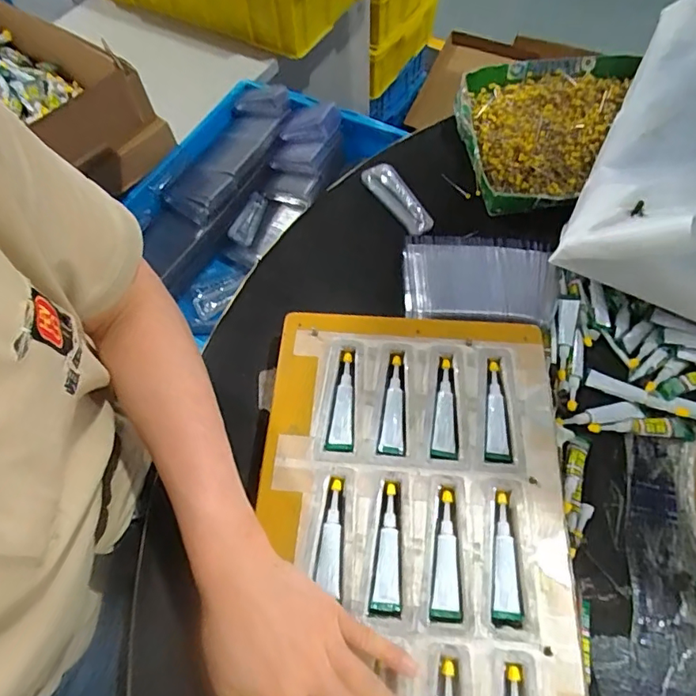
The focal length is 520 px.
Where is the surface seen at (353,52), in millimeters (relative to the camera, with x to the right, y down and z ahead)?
(12, -712, 1249)

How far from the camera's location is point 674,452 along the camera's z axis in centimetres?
44.0

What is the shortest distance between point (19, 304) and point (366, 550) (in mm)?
271

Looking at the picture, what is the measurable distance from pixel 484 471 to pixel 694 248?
9.82 inches

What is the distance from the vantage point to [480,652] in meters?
0.341

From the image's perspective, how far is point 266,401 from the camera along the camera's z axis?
0.476 m

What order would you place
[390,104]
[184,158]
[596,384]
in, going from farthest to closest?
[390,104] > [184,158] > [596,384]

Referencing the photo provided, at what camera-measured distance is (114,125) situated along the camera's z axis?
2.367 feet

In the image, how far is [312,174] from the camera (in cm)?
88.7

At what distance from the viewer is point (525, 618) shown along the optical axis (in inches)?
13.86

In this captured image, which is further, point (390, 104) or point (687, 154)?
point (390, 104)

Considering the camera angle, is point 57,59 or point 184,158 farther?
point 184,158

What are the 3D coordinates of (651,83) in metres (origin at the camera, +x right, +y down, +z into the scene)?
(0.346, -0.302, 0.591)

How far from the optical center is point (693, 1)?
0.656 m

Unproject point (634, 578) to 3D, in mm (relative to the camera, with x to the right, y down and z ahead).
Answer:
(220, 177, 397)

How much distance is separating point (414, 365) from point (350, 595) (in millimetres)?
189

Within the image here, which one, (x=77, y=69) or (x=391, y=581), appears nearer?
(x=391, y=581)

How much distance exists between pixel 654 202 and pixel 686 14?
38.1 cm

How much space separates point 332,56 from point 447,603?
4.036ft

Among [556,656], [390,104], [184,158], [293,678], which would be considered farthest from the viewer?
[390,104]

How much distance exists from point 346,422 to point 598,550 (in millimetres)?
220

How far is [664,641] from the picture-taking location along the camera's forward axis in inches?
14.90

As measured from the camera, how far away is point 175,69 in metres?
1.196
